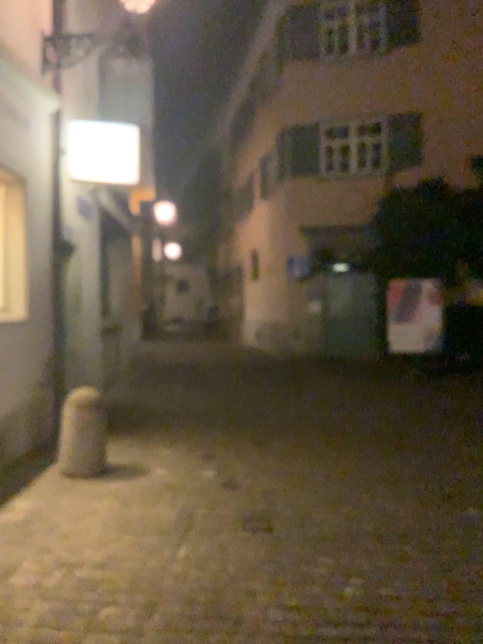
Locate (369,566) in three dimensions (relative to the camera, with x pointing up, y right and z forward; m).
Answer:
(-1.43, 0.74, 3.15)

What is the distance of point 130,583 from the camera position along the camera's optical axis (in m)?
2.84

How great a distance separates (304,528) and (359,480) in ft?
3.86

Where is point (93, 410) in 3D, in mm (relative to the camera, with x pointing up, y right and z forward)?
(-786, -1219, 4566)

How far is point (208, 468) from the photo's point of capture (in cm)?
481

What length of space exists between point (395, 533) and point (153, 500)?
1682mm

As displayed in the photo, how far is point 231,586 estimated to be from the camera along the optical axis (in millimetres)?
2854

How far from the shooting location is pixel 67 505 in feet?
12.5

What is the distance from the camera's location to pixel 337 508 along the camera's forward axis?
4.00 metres

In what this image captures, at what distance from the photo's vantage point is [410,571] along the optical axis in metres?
3.12

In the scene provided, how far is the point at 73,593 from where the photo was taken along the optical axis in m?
2.74

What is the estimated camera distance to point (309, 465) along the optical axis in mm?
4992

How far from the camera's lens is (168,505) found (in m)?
3.91

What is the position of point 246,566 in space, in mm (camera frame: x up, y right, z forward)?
(-1398, 34, 3076)
